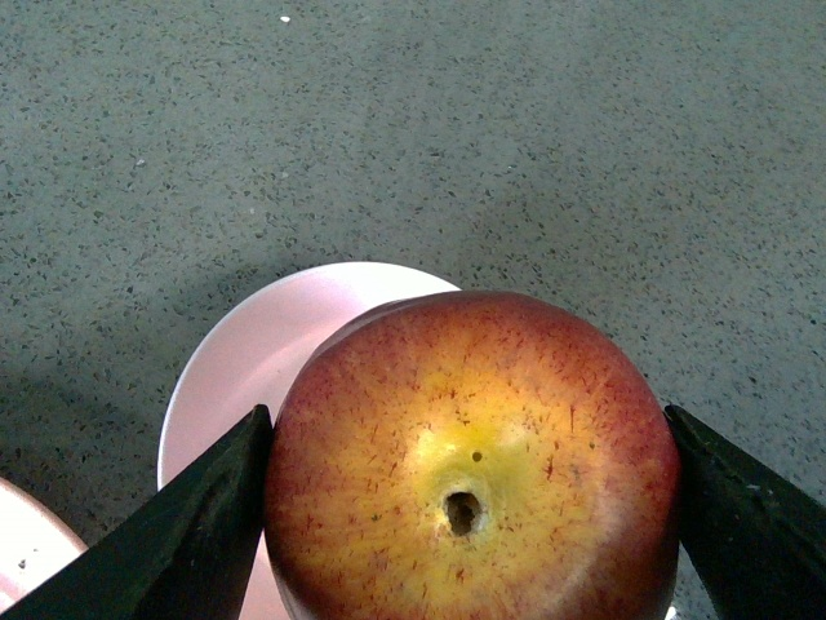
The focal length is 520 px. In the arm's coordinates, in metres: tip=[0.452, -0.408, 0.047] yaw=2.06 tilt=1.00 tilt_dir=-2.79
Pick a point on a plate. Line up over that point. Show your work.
Plate: at (248, 361)
Where the gripper would land: (457, 425)
Offset right in the image ≈ -0.047 m
Offset up in the image ≈ 0.034 m
Image right, in the arm's axes = (cos(yaw), sin(yaw)) = (cos(2.06), sin(2.06)) = (-0.470, 0.883)
Image up, in the arm's axes = (-sin(yaw), cos(yaw)) = (-0.883, -0.470)
Move = offset right × image right + offset up × image up = -0.047 × (-0.470, 0.883) + 0.034 × (-0.883, -0.470) = (-0.008, -0.057) m
Goal = tip + move = (0.452, -0.408) + (-0.008, -0.057) = (0.444, -0.465) m
Distance to move = √((-0.008)² + (-0.057)²) = 0.058 m
Lined up before moving (within 0.02 m)? 0.058 ≥ 0.02, so no
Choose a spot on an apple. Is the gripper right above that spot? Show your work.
Apple: at (474, 461)
Where the gripper would land: (457, 425)
Offset right in the image ≈ -0.005 m (as if seen from straight overhead; perspective puts the point's pixel right of the landing spot)
Offset up in the image ≈ -0.012 m
Image right, in the arm's axes = (cos(yaw), sin(yaw)) = (cos(2.06), sin(2.06)) = (-0.470, 0.883)
Image up, in the arm's axes = (-sin(yaw), cos(yaw)) = (-0.883, -0.470)
Move = offset right × image right + offset up × image up = -0.005 × (-0.470, 0.883) + (-0.012) × (-0.883, -0.470) = (0.013, 0.001) m
Goal = tip + move = (0.452, -0.408) + (0.013, 0.001) = (0.465, -0.407) m
Distance to move = √(0.013² + 0.001²) = 0.013 m
Lined up (within 0.02 m)? 0.013 < 0.02, so yes
